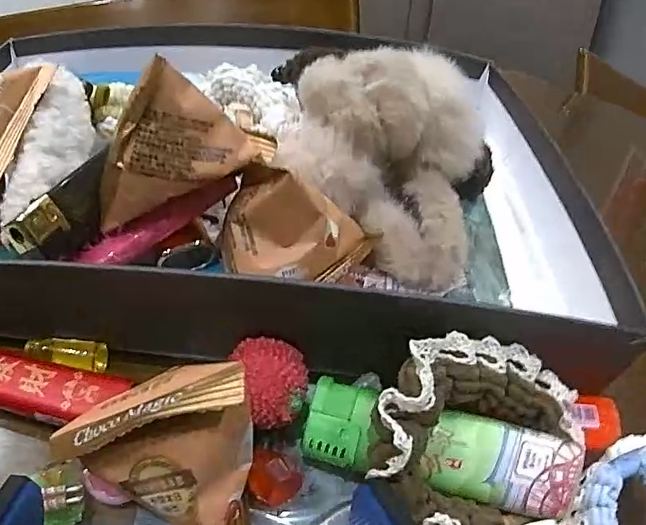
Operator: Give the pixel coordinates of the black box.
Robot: (205,306)
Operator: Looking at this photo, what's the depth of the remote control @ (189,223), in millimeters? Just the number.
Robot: No remote control visible
